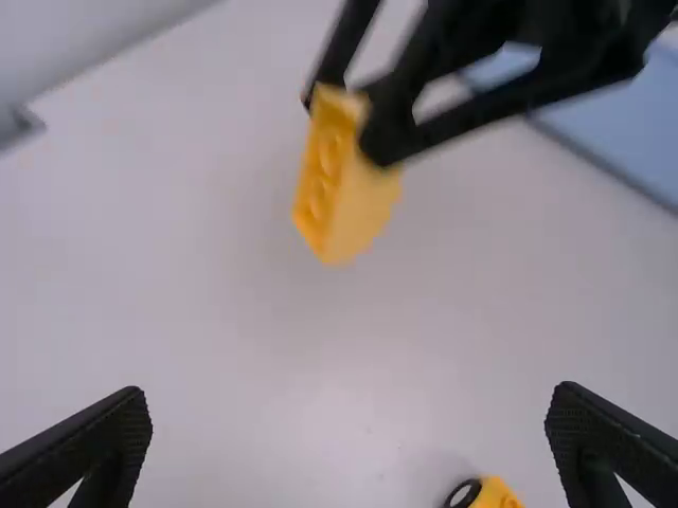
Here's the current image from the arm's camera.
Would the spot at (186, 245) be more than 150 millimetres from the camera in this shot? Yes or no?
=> yes
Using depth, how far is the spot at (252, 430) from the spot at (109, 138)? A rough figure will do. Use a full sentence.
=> The segment joining the spot at (252, 430) and the spot at (109, 138) has a length of 252 millimetres.
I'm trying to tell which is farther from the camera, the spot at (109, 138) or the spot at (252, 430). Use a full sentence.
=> When the spot at (109, 138) and the spot at (252, 430) are compared by camera distance, the farther is the spot at (109, 138).
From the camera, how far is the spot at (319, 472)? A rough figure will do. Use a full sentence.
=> The scene depth at the spot at (319, 472) is 246 millimetres.
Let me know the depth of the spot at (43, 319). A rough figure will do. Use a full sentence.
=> The spot at (43, 319) lies at roughly 255 millimetres from the camera.
